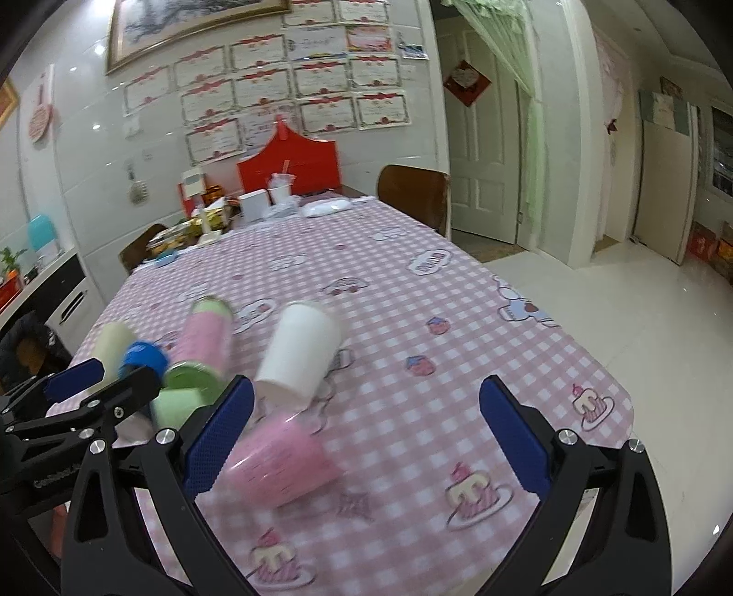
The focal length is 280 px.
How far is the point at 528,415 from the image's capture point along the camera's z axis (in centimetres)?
7.7

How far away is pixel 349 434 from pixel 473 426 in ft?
0.345

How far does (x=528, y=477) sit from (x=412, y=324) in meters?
0.270

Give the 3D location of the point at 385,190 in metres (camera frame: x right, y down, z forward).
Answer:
(0.075, -0.405, 1.012)

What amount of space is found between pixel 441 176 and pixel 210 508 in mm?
863

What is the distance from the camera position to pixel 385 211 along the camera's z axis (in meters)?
0.722

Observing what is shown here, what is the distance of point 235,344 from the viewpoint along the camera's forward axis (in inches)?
13.40

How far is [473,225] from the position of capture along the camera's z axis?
7.601ft

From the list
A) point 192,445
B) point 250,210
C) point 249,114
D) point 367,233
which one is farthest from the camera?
point 249,114

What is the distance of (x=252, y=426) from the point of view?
233mm

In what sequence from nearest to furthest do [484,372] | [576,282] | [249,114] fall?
[484,372]
[249,114]
[576,282]

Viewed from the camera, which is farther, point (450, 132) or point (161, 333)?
point (450, 132)

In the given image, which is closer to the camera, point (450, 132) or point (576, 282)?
point (576, 282)

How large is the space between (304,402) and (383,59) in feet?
4.976

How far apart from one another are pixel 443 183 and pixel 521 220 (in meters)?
1.632

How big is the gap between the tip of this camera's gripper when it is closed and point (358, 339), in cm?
19.5

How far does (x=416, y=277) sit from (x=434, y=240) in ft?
0.472

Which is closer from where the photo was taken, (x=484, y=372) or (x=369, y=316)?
(x=484, y=372)

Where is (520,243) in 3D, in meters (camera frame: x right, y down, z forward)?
(1.285, -0.456, 2.066)

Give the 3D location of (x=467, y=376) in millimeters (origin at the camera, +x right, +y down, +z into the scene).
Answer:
(98, 75, 255)

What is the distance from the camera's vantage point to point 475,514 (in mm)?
144

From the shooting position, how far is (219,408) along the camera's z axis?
0.275 ft

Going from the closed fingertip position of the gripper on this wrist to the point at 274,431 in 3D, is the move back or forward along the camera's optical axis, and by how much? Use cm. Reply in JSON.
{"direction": "forward", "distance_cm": 3.4}

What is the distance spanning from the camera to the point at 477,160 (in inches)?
77.90

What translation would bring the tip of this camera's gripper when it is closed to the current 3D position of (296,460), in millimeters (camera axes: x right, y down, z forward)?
(-44, 63, 22)

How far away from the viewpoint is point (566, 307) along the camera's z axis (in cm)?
139.3

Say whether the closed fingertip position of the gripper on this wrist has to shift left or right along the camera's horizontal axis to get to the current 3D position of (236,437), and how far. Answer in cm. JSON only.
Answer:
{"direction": "left", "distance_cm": 5.1}
